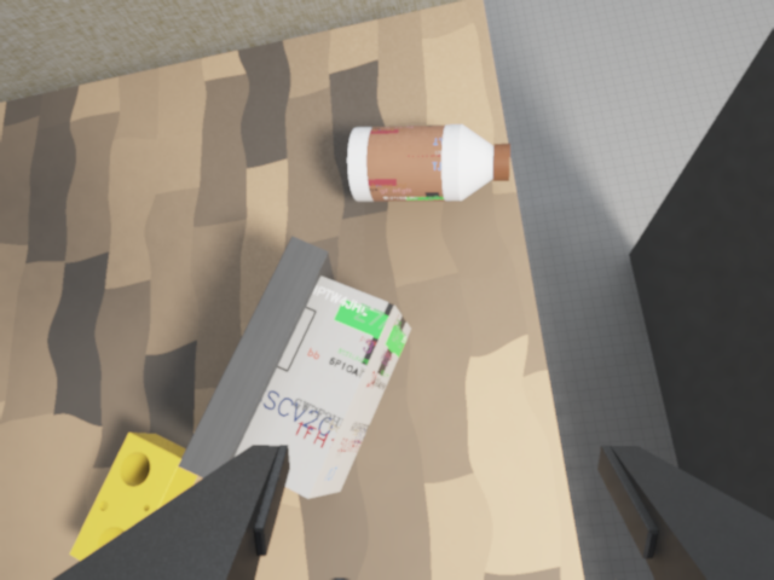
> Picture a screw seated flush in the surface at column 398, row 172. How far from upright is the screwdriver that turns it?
Approx. 41°
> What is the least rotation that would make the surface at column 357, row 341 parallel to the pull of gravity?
Approx. 90°
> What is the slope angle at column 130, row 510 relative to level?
Approx. 0°
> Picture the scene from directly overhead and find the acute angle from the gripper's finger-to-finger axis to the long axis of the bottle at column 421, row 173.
Approx. 5°
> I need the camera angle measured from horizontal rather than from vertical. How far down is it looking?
Approx. 70°
